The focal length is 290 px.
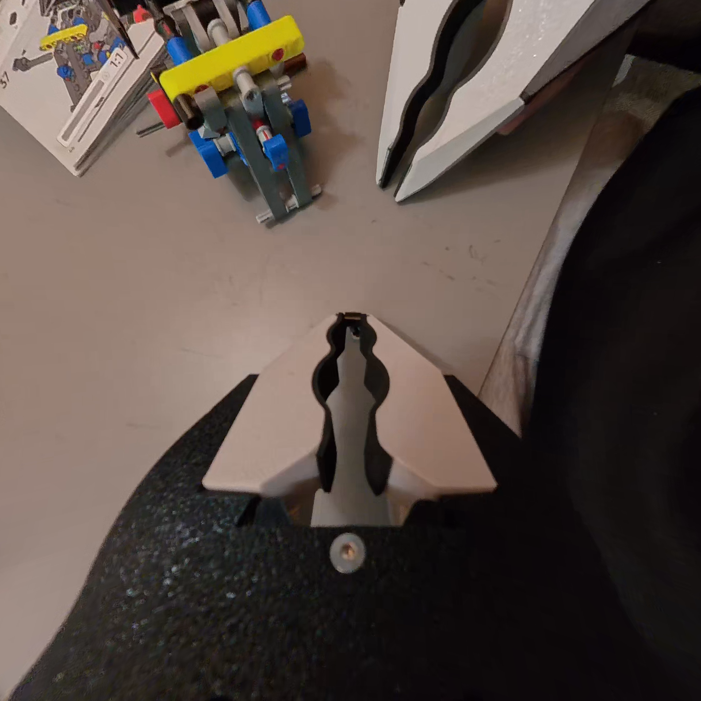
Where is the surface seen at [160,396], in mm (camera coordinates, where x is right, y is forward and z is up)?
(-108, 167, -26)

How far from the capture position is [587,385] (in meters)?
0.154

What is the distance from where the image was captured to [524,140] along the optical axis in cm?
16.2

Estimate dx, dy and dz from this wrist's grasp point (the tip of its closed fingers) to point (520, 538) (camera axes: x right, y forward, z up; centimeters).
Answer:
(3.2, -9.7, -5.0)

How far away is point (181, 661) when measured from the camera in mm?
39

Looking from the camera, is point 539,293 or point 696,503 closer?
point 696,503

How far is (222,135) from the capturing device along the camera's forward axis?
146mm

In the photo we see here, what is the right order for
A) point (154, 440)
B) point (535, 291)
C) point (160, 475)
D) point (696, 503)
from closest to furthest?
point (160, 475) < point (696, 503) < point (154, 440) < point (535, 291)

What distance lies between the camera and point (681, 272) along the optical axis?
138 mm

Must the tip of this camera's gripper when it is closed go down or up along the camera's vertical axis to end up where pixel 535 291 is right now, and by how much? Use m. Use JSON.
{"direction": "up", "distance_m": 0.023}

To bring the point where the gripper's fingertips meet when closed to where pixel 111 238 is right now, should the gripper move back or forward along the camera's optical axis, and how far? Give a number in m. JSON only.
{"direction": "forward", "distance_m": 0.020}

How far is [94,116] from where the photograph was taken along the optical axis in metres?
0.170

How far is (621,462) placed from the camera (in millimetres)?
139

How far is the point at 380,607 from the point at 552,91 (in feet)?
0.640

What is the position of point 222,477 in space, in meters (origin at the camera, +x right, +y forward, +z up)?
(-0.029, 0.066, -0.028)

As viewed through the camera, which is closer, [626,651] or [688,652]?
[626,651]

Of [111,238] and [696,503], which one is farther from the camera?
[111,238]

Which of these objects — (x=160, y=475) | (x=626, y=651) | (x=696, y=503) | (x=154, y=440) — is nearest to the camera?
(x=626, y=651)

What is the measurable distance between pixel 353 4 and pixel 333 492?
0.279 metres

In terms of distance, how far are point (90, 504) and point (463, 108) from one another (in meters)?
0.273

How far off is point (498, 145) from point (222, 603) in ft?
0.712

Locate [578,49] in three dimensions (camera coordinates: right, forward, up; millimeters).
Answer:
(77, 100, 102)

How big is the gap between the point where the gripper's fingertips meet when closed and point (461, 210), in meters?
0.088

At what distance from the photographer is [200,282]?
6.64 inches

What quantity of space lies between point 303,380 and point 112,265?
15.8cm

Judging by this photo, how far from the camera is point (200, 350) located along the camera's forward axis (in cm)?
16.7
